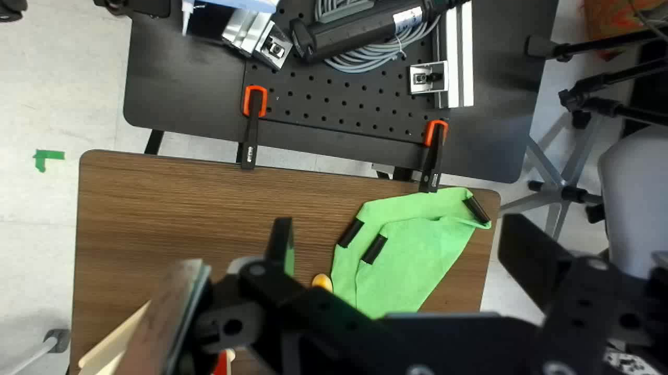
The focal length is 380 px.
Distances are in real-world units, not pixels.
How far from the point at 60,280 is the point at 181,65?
1.065 meters

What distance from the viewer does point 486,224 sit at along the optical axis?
24.37 inches

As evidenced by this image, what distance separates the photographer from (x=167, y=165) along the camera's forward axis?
515 millimetres

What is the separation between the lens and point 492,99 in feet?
1.993

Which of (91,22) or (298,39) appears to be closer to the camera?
(298,39)

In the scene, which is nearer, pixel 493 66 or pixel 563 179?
pixel 493 66

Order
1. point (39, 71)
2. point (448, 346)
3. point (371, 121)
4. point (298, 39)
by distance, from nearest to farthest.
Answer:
point (448, 346)
point (298, 39)
point (371, 121)
point (39, 71)

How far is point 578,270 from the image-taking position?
11.3 centimetres

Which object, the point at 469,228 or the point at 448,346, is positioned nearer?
the point at 448,346

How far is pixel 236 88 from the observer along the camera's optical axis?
52.0 cm

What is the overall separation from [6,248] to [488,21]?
1.419 meters

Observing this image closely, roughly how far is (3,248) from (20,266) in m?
0.069

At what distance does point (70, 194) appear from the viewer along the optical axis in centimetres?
117.2

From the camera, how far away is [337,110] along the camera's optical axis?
54.8cm

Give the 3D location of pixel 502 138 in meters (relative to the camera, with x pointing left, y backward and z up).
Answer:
(-0.270, -0.622, 0.082)

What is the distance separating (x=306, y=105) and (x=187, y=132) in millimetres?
165

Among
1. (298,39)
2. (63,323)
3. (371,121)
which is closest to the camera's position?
(298,39)

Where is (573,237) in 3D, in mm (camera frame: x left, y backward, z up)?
(-960, -1552, -197)

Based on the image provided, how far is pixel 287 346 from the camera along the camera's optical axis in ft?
0.314

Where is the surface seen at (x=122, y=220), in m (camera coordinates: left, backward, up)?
(0.284, -0.511, -0.041)

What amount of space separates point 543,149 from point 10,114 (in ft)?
5.841

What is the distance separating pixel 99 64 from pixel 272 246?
1272 millimetres

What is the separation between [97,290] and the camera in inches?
20.39
